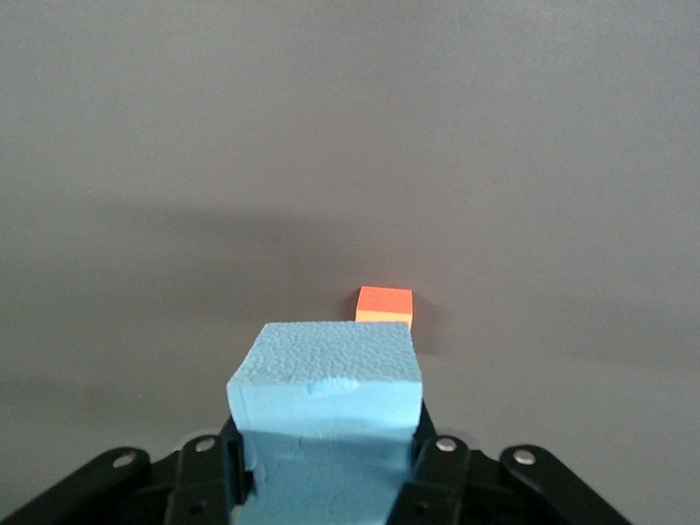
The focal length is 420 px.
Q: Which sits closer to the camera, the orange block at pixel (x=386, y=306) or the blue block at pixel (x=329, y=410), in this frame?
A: The blue block.
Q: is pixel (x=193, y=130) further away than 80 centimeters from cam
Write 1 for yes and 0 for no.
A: 0
